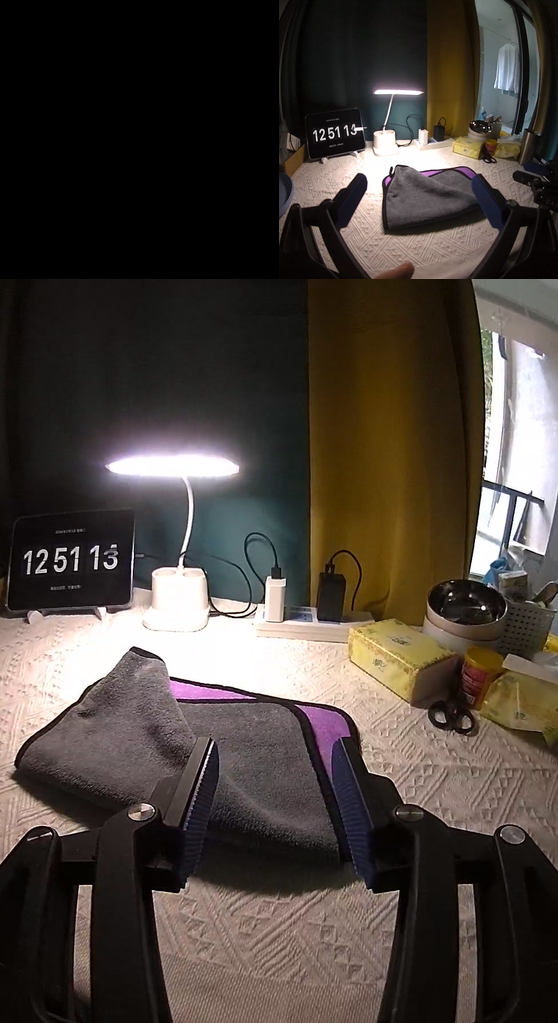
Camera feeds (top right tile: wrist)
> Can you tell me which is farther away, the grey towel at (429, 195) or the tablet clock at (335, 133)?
the tablet clock
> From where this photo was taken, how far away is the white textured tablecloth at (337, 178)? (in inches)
approx. 13.6 in
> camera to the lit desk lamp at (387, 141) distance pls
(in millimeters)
approx. 538 mm
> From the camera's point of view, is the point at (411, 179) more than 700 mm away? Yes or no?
no
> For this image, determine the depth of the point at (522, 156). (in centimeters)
approx. 42.4 cm
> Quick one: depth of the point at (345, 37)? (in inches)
approx. 14.1 in
